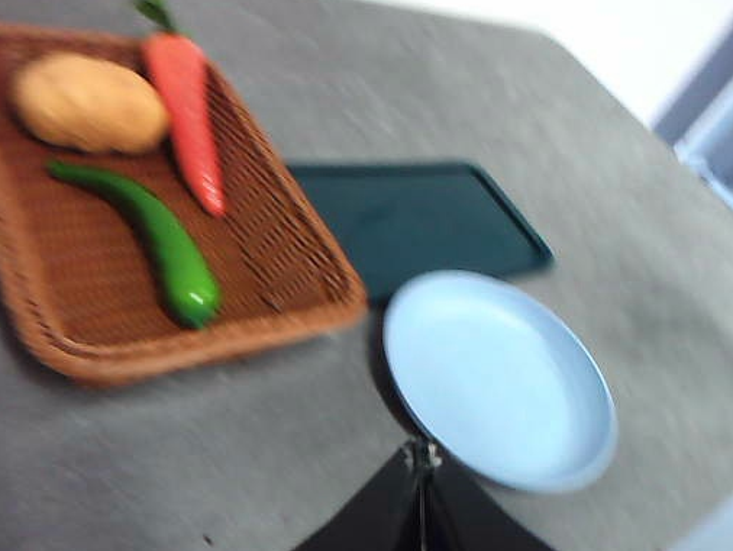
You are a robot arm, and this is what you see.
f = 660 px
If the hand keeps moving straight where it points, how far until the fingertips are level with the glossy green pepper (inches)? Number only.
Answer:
11.5
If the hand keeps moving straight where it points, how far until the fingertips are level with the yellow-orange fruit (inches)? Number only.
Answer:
13.3
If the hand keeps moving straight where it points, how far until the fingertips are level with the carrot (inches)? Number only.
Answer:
15.1
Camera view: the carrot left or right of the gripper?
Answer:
left
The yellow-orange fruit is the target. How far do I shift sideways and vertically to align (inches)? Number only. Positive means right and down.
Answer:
-8.5, -2.3
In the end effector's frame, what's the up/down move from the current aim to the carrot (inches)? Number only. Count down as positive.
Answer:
-2.0
